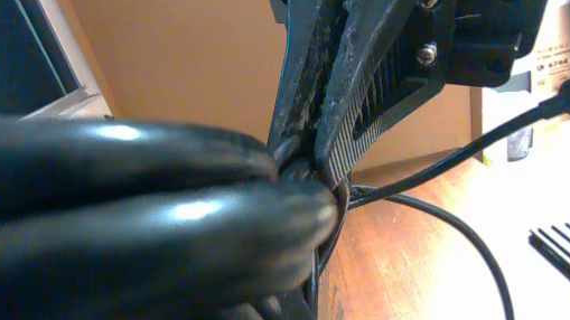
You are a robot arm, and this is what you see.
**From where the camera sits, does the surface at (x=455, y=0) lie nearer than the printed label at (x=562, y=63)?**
Yes

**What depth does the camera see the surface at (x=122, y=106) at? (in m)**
Seen from the camera, the surface at (x=122, y=106) lies at a depth of 0.874 metres.

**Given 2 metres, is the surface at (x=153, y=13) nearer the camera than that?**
Yes

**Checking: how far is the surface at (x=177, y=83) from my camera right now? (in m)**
The z-distance from the camera to the surface at (x=177, y=83) is 0.853 metres.

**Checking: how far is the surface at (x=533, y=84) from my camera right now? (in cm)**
The surface at (x=533, y=84) appears at a camera distance of 258.1 centimetres.

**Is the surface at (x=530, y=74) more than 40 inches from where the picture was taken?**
Yes

